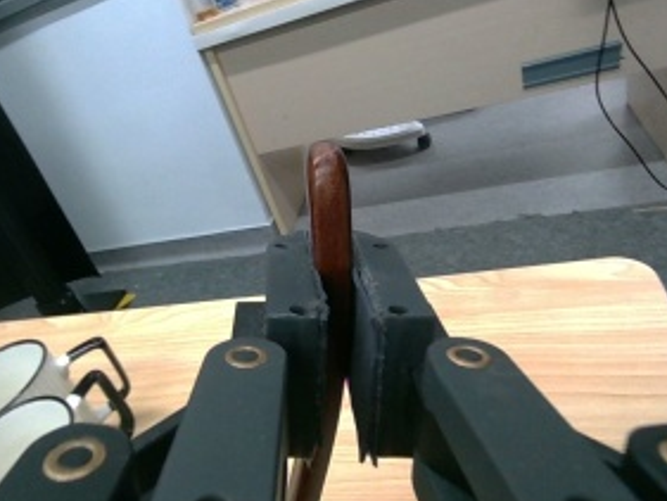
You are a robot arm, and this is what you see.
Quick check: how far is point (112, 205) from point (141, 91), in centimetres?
They're about 47.0 centimetres apart.
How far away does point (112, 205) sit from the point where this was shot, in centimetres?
176.7 centimetres from the camera.
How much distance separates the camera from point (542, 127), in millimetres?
1815 millimetres, roughly.
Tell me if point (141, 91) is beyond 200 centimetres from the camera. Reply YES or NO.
NO
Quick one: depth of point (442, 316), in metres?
Roughly 0.411 metres.
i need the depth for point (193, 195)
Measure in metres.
Somewhere near 1.694 metres.
